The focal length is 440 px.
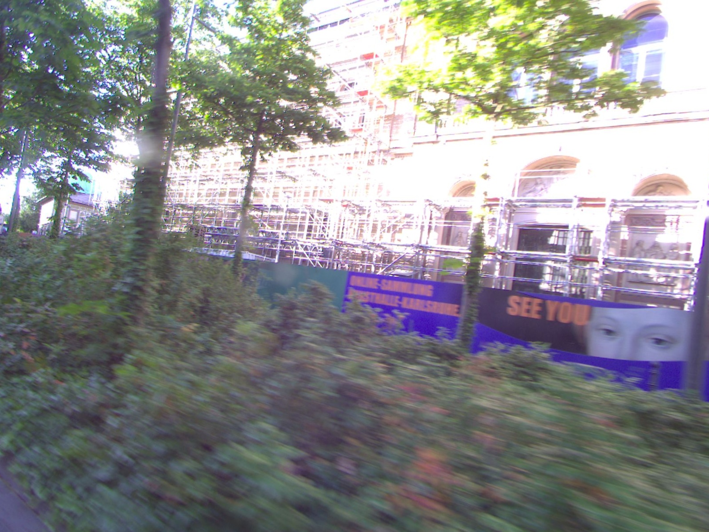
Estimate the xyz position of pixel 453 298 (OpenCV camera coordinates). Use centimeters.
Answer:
(203, 64, 908)

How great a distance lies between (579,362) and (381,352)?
3.65m

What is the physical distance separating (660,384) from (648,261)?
373 inches

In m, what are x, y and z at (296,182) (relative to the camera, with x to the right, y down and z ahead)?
(-3.82, -5.21, 28.54)

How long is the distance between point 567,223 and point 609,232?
9.29 feet

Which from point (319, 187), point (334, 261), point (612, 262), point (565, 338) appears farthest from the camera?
point (319, 187)

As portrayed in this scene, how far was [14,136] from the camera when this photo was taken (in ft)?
18.8

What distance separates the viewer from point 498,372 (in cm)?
603

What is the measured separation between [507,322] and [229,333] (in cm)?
523

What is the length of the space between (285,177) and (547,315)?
22176mm

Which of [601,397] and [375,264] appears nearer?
[601,397]

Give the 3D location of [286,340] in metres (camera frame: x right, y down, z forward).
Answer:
(-0.88, 0.93, 5.58)

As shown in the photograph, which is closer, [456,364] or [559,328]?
[456,364]

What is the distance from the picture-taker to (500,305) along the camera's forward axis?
8.56m

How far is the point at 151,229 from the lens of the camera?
379 centimetres

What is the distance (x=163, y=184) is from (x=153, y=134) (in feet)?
1.37

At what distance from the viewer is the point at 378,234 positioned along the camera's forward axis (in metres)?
20.6

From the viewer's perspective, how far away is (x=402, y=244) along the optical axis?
64.8 feet

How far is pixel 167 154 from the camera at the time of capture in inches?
151

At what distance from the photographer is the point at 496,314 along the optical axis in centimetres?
854

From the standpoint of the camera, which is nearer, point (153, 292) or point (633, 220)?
point (153, 292)

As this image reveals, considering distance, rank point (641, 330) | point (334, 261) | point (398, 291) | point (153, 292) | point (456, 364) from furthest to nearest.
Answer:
point (334, 261) > point (398, 291) > point (641, 330) > point (456, 364) > point (153, 292)

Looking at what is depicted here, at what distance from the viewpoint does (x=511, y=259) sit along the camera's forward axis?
19962mm
